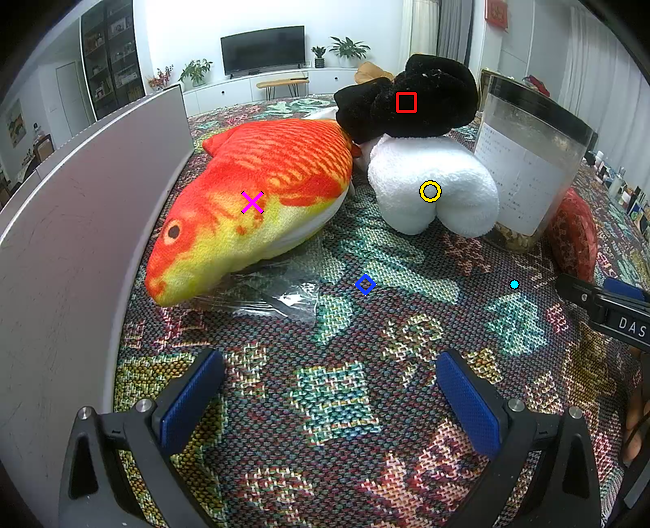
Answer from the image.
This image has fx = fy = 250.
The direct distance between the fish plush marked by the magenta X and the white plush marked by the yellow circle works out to 92mm.
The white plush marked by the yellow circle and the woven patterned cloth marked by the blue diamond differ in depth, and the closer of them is the white plush.
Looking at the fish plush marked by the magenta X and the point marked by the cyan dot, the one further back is the point marked by the cyan dot.
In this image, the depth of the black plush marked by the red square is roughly 108mm.
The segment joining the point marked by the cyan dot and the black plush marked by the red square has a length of 155mm.
